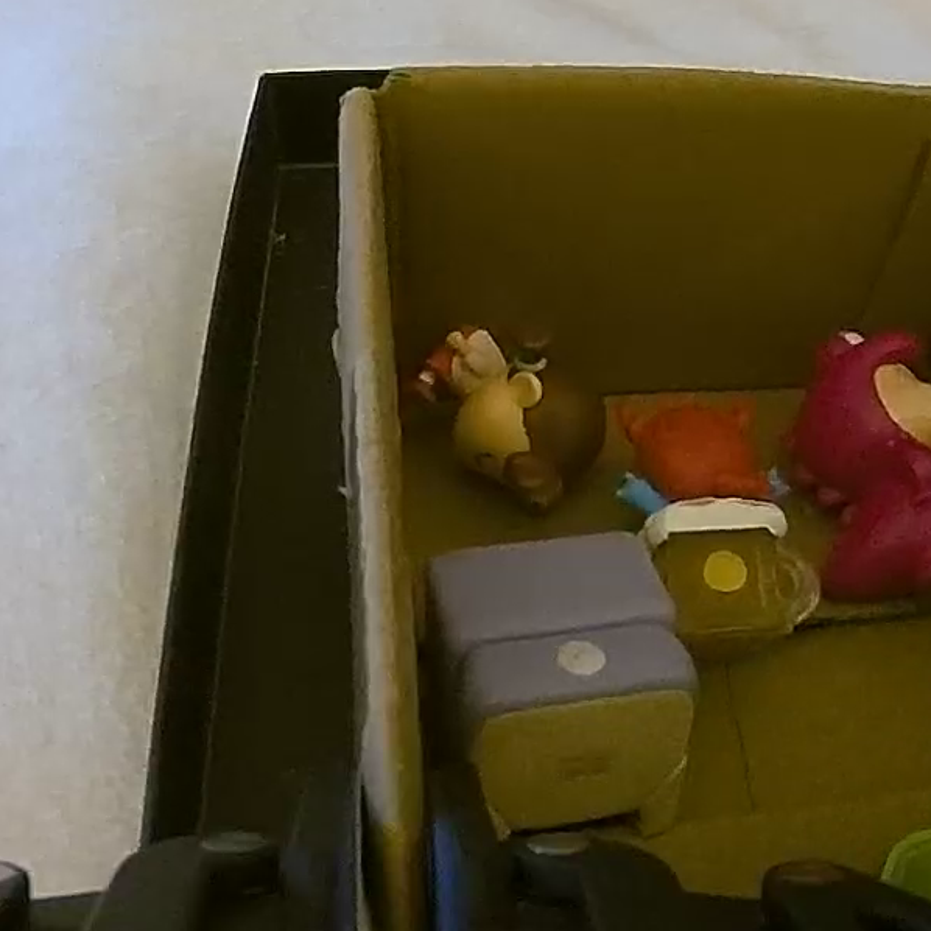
Compared with the purple-topped block at (x=573, y=685), which side edge of the frame is the pink bear farther from, left or right? Answer: Left
If a loop walks image rows from top to bottom, which of the pink bear or the purple-topped block at (x=573, y=685) does it hit first? Answer: The pink bear
To push the pink bear out of the shot without it ever being centred, should the camera turn left or right? Answer: Left
